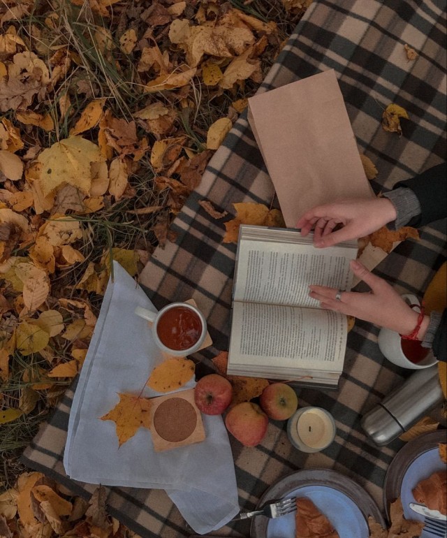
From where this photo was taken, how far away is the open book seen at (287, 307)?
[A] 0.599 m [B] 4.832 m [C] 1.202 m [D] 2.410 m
C
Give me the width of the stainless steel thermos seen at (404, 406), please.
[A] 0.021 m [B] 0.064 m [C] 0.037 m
B
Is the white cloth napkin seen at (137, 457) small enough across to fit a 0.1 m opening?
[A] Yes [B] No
B
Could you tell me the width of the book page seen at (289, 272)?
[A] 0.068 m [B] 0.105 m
B
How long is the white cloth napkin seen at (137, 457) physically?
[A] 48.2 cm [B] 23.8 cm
A
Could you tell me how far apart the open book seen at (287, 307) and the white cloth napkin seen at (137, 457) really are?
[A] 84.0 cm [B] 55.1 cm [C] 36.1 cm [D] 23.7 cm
C
